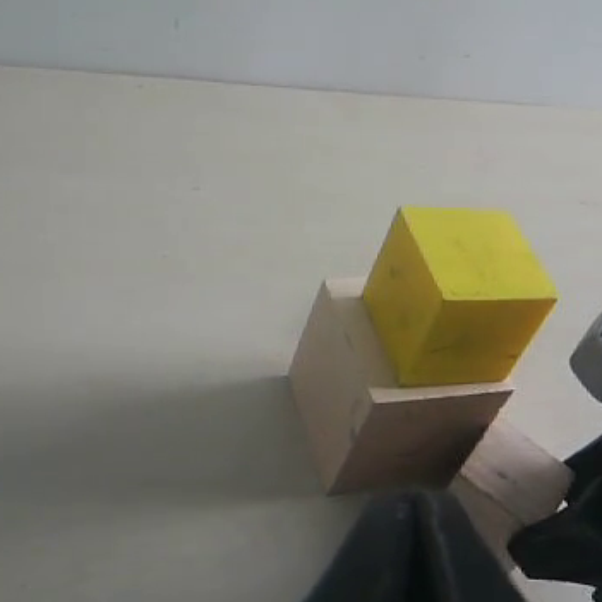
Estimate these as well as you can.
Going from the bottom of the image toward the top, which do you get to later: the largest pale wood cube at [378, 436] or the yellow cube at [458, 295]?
the yellow cube
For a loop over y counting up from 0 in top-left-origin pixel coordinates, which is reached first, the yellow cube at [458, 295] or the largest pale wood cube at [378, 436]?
the yellow cube
